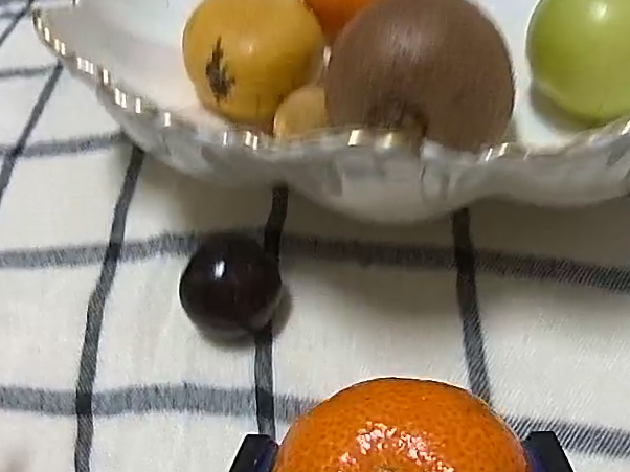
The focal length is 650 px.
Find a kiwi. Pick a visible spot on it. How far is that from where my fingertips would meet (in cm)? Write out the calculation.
Where the fingertips would meet: at (403, 459), depth ≈ 12.9 cm
Kiwi: at (420, 63), depth ≈ 16.3 cm
Ahead = object depth - fingertip depth = 16.3 - 12.9 = 3.4 cm
Right of the fingertips ≈ 0.5 cm
Down from the fingertips ≈ -9.4 cm
Total distance = sqrt(ahead^2 + right^2 + down^2) = sqrt(3.4^2 + 0.5^2 + (-9.4)^2) = 10.0 cm
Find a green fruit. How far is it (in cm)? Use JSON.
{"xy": [600, 44], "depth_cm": 18.2}
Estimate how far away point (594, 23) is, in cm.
18.1
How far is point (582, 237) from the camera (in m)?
0.198
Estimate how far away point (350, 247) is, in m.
0.201
